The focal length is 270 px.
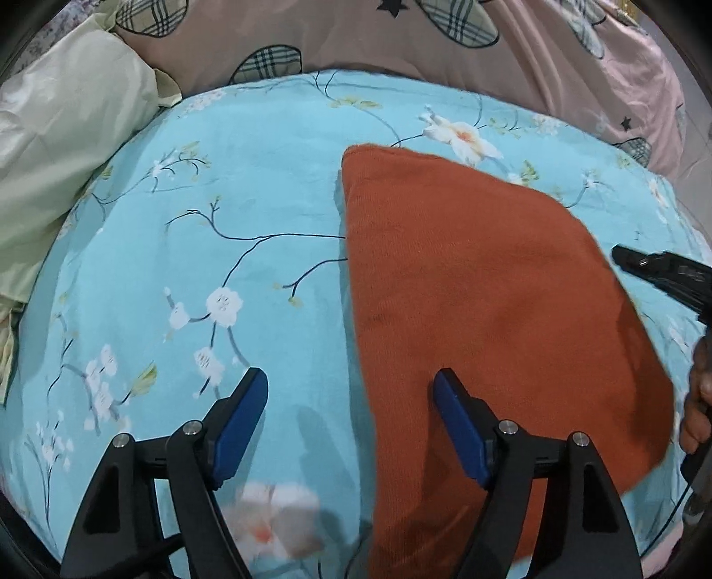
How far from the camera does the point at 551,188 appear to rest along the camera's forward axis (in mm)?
254

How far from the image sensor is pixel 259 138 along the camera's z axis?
25.9 centimetres

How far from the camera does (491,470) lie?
0.059m

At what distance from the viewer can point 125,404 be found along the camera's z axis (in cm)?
12.5

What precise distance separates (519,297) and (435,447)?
10.0cm

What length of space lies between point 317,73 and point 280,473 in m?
0.481

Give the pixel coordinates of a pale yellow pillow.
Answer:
[58, 142]

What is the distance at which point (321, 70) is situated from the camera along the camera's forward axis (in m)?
0.321

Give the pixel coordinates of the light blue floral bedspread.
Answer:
(222,214)

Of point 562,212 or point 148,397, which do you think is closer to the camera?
point 148,397

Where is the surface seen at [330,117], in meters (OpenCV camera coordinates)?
(-0.023, -0.216, 0.276)

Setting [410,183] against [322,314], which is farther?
[410,183]

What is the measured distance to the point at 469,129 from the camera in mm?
291

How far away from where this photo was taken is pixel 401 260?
151mm

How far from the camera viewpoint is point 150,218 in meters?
0.208

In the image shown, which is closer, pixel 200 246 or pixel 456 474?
pixel 456 474

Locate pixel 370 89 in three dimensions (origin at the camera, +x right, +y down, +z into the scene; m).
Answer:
(0.030, -0.302, 0.310)

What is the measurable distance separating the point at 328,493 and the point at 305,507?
0.049 ft

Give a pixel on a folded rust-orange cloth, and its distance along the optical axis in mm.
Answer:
(481,285), 145 mm

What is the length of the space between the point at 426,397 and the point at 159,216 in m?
0.268
